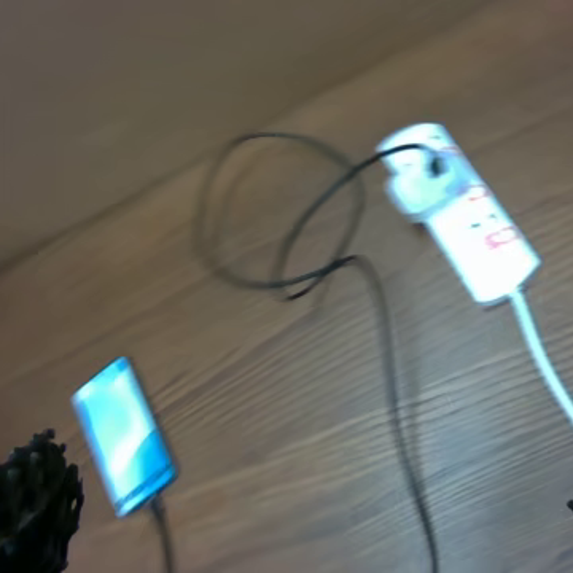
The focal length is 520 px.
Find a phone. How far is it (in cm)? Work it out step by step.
Location: (137, 468)
Opposite edges: (97, 374), (149, 499)
Size in the image = sqrt((149 - 97)**2 + (499 - 374)**2) = 135 px
Physical size ~ 15.7 cm
Depth = focal length * physical size / size in the image = 520 * 15.7 / 135 = 60.5 cm
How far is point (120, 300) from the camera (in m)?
0.632
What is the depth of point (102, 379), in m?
0.596
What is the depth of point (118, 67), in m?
0.509
